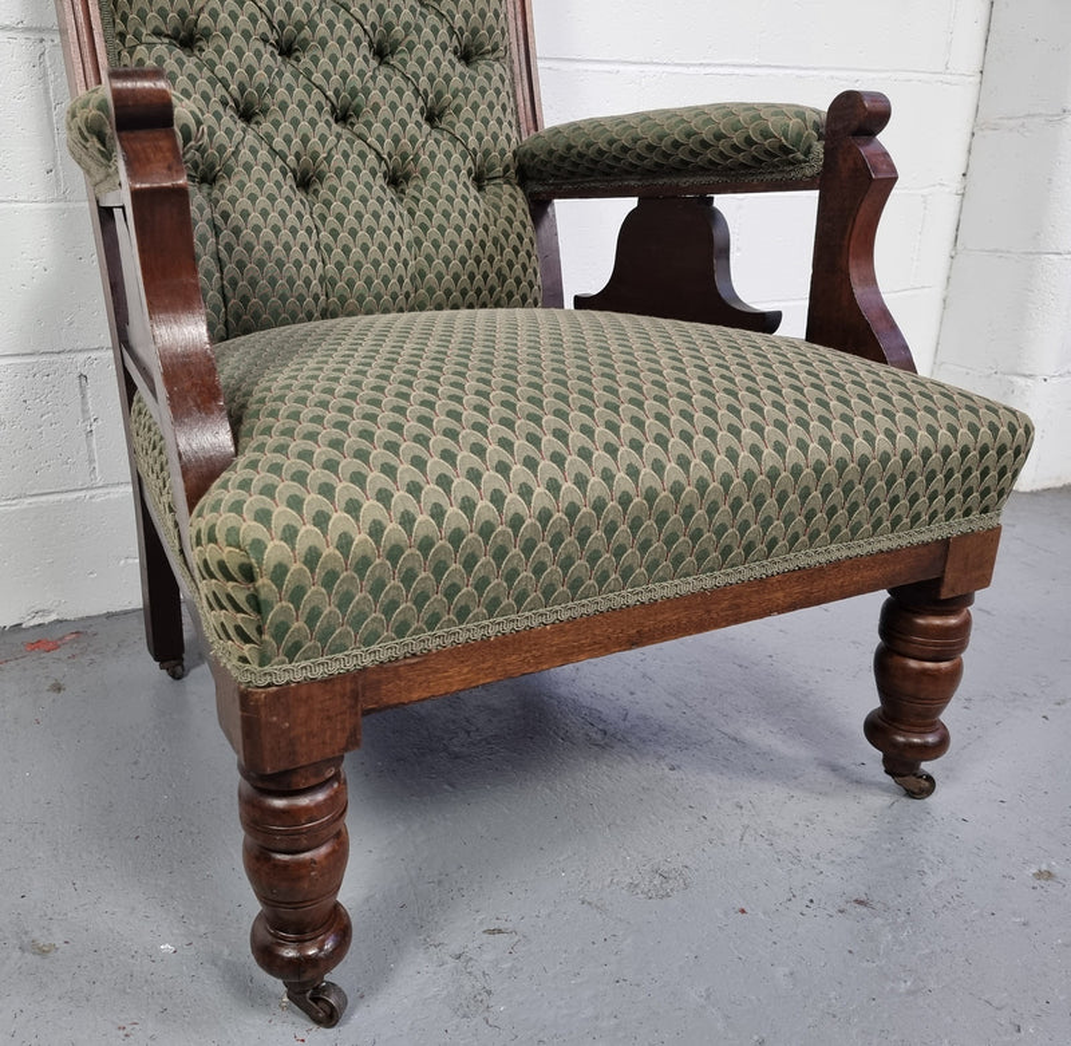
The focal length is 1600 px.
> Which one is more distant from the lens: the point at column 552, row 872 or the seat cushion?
The point at column 552, row 872.
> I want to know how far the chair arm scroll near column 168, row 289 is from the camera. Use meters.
1.042 m.
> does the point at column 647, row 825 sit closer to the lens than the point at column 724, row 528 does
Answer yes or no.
No.
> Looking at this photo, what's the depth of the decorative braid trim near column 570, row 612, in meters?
1.111 m.
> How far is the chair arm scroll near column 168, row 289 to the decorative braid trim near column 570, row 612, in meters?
0.347 m.
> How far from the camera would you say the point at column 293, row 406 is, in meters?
1.084 m.
